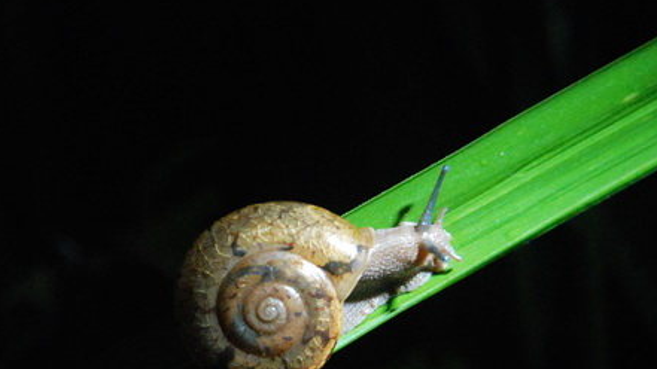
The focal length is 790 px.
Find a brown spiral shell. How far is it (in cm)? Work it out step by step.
Position in the image: (268, 292)
Endpoints: (206, 368), (334, 215)
Apparent size = sqrt((334 - 206)^2 + (368 - 215)^2) = 199 px
Real size ≈ 2.0 cm
Distance = focal length * real size / apparent size = 790 * 2.0 / 199 = 7.9 cm
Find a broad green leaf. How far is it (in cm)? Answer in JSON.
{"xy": [478, 203], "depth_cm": 7.5}
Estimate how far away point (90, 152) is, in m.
0.112
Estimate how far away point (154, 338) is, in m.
0.080
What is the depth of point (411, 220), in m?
0.078
